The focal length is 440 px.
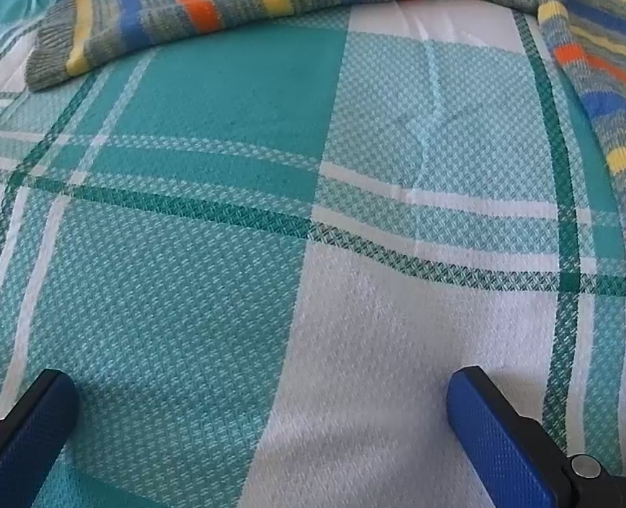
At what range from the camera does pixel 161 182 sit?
0.124 metres

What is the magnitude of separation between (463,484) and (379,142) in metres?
0.096

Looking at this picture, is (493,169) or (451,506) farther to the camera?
(493,169)

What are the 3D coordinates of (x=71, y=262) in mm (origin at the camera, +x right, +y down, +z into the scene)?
(-68, 3, 112)

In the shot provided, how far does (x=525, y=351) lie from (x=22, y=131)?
0.608 feet

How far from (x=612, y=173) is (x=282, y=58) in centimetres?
12.3

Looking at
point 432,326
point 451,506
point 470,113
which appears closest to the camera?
point 451,506

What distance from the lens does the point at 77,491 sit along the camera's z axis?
8.3cm

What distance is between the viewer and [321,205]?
118 mm

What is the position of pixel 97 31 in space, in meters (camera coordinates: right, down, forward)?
(-0.092, -0.099, 0.160)

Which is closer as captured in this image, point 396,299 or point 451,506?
point 451,506

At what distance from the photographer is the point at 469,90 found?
14.1 centimetres

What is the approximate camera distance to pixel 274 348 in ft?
0.331

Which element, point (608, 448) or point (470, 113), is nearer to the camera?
point (608, 448)

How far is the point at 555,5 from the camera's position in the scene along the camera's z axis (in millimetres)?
152

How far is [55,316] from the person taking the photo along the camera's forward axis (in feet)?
0.342

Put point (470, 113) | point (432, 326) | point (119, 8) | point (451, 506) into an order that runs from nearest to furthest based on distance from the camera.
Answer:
point (451, 506) → point (432, 326) → point (470, 113) → point (119, 8)

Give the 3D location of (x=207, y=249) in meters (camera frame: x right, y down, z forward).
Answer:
(-0.027, -0.001, 0.113)

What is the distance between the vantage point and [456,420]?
0.094 metres

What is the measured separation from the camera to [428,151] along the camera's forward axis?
0.126m

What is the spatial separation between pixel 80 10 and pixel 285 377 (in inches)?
8.09

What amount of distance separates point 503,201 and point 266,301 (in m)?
0.071

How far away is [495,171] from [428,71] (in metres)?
0.048
